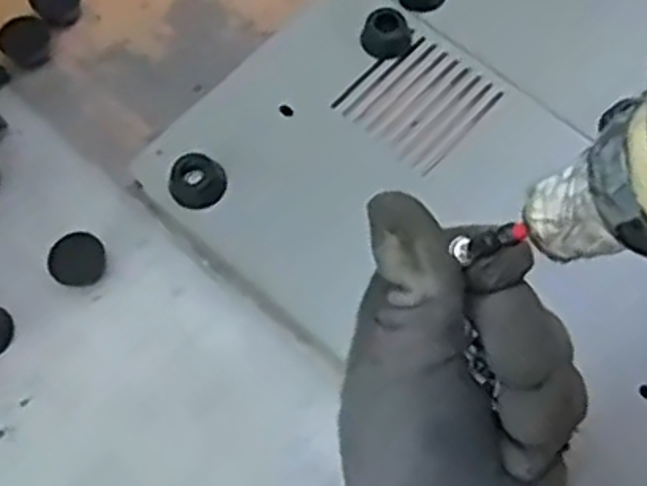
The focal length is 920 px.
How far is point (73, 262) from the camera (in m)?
0.41
